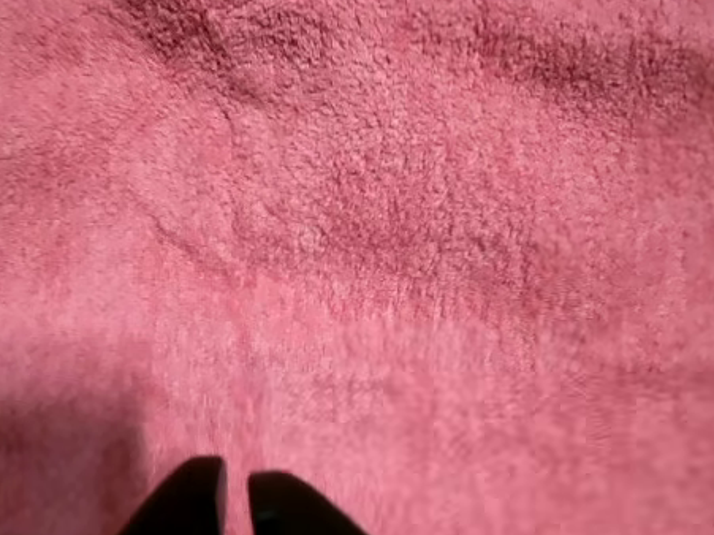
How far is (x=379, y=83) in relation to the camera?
0.474 ft

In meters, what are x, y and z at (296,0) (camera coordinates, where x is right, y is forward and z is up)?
(-0.015, 0.141, 0.064)

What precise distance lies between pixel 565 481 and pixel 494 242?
0.240ft

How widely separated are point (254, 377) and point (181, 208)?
5.2cm

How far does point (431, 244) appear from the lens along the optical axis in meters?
0.155

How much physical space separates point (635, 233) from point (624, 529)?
85mm

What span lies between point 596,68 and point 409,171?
2.20 inches

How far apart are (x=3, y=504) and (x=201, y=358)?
0.070 m

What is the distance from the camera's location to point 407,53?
0.146 m

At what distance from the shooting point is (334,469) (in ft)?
0.509

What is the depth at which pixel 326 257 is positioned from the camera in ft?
0.505

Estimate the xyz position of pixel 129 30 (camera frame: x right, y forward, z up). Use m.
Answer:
(-0.062, 0.152, 0.064)

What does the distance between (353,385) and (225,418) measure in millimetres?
39

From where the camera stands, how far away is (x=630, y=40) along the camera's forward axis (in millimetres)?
160

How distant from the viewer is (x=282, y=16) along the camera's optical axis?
0.463 ft

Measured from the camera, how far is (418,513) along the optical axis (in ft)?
0.510

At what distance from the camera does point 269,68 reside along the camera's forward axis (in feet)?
0.478

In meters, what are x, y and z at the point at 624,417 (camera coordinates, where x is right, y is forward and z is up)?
(0.077, 0.167, -0.044)
